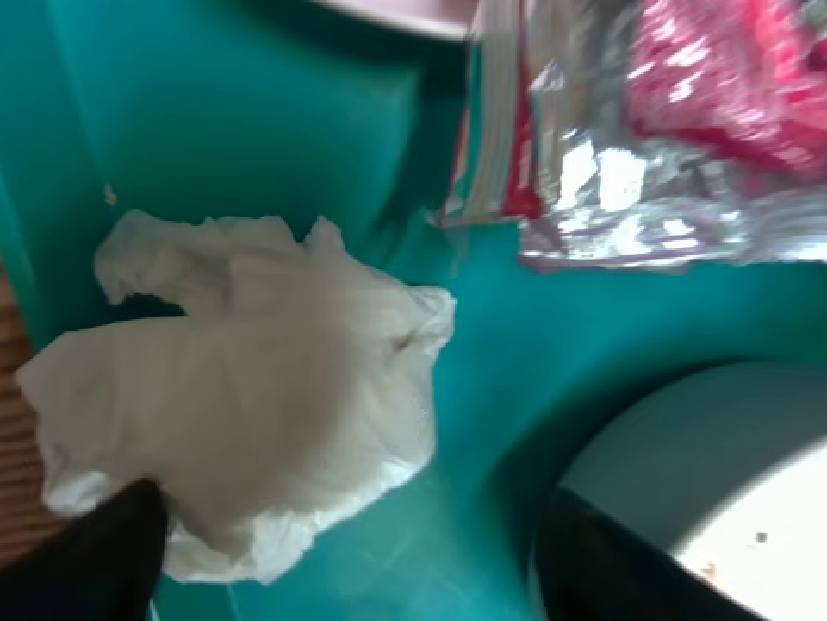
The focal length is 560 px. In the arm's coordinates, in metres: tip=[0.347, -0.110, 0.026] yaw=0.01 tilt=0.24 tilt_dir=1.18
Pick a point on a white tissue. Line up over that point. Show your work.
White tissue: at (254, 399)
Where the gripper would land: (347, 510)
Error right in the picture ≈ -0.015 m
Error up in the picture ≈ 0.022 m
Picture right, in the arm's axes = (cos(yaw), sin(yaw)) = (cos(0.01), sin(0.01)) = (1.000, 0.010)
Picture up, in the arm's axes = (-sin(yaw), cos(yaw)) = (-0.010, 1.000)
Move = error right · picture right + error up · picture up = -0.015 · (1.000, 0.010) + 0.022 · (-0.010, 1.000) = (-0.015, 0.022) m
Target = tip + move = (0.347, -0.110) + (-0.015, 0.022) = (0.332, -0.088) m
Length of the move = √((-0.015)² + 0.022²) = 0.027 m
Lined up to begin with (within 0.02 m)? 0.027 ≥ 0.02, so no
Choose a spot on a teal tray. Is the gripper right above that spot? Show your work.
Teal tray: at (223, 106)
Where the gripper would land: (347, 510)
Error right in the picture ≈ -0.021 m
Error up in the picture ≈ 0.068 m
Picture right, in the arm's axes = (cos(yaw), sin(yaw)) = (cos(0.01), sin(0.01)) = (1.000, 0.010)
Picture up, in the arm's axes = (-sin(yaw), cos(yaw)) = (-0.010, 1.000)
Move = error right · picture right + error up · picture up = -0.021 · (1.000, 0.010) + 0.068 · (-0.010, 1.000) = (-0.022, 0.068) m
Target = tip + move = (0.347, -0.110) + (-0.022, 0.068) = (0.325, -0.042) m
Length of the move = √((-0.022)² + 0.068²) = 0.071 m
Lined up (within 0.02 m)? 0.071 ≥ 0.02, so no
